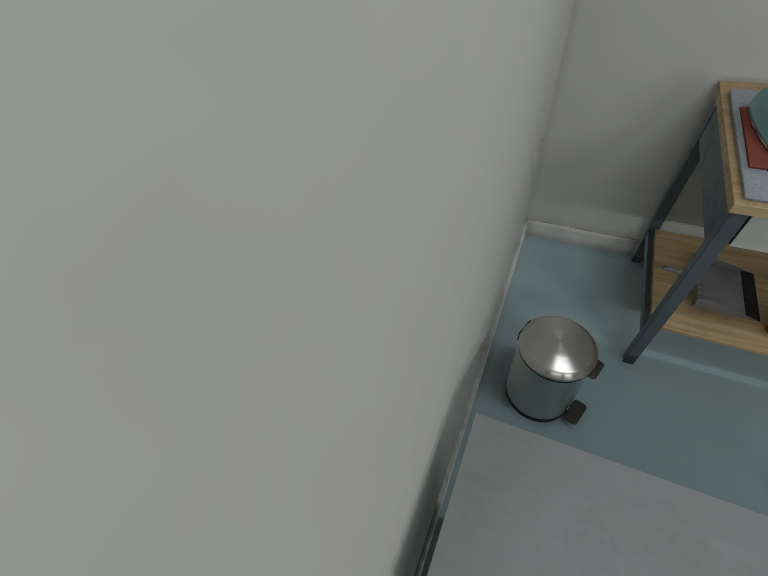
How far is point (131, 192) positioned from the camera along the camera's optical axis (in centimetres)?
9.6

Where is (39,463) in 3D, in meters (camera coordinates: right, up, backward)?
(-0.078, -0.040, -0.092)

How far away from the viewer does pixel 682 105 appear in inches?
57.80

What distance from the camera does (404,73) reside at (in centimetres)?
22.5

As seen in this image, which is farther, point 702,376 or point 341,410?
point 702,376

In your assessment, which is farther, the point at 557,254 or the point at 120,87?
the point at 557,254

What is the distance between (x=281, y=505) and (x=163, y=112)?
0.200 metres

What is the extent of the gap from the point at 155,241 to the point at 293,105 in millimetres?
70

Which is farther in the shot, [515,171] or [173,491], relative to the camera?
[515,171]

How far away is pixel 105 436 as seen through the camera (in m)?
0.107

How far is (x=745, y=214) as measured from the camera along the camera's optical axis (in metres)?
1.014

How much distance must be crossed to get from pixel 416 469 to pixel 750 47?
1.644 m

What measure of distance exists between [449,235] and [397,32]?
0.260 metres

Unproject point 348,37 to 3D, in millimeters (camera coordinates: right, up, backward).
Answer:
(-14, 101, -164)

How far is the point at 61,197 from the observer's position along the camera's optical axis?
8.3cm

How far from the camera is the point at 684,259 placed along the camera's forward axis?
1687mm

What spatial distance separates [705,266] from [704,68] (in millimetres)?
706

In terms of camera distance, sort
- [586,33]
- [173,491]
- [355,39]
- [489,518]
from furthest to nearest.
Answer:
1. [586,33]
2. [489,518]
3. [355,39]
4. [173,491]

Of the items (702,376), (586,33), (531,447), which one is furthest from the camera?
(702,376)

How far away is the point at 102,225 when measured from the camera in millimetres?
92

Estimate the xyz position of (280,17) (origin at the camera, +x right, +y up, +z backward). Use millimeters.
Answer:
(-32, 84, -127)

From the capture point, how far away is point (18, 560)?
94mm

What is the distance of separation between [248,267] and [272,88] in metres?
0.060
